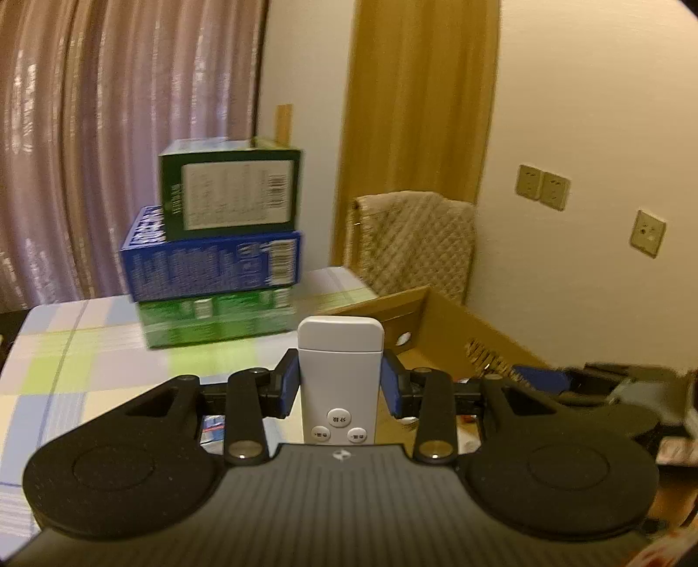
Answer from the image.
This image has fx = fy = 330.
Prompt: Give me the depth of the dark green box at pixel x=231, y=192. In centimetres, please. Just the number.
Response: 42.0

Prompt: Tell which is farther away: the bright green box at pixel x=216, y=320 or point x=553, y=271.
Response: point x=553, y=271

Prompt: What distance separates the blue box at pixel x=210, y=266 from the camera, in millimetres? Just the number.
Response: 452

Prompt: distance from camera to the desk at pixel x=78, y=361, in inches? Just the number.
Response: 15.9

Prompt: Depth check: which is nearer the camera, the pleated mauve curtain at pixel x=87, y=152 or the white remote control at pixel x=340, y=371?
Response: white remote control

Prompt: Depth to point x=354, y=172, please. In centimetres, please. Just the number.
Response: 72.2

